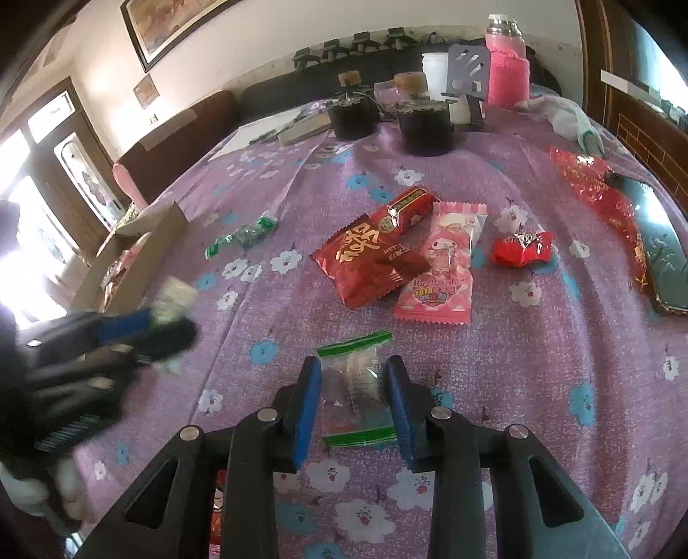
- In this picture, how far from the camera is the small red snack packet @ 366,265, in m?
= 0.149
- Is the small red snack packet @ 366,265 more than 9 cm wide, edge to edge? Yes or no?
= no
